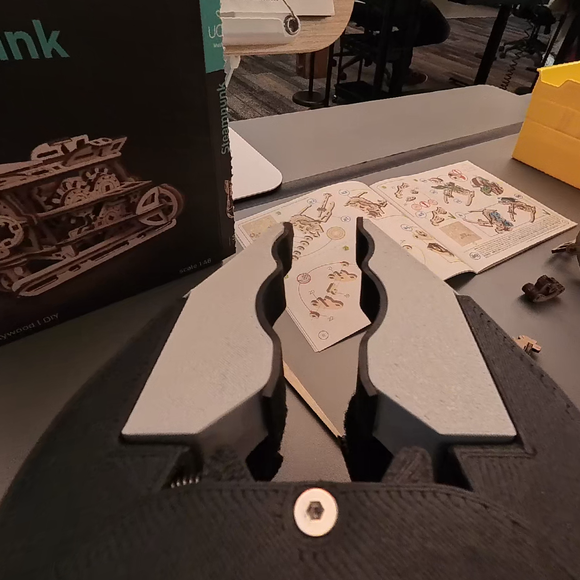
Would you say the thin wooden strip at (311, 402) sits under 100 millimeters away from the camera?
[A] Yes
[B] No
B
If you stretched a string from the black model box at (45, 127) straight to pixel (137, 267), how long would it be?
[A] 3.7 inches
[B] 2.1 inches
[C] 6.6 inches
A
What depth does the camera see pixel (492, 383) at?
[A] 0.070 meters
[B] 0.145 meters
A
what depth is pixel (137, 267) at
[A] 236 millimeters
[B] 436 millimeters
A
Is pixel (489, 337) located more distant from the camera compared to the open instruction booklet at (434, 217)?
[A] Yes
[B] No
B
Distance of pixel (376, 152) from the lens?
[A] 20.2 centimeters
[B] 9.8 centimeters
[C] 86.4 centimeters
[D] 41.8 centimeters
D
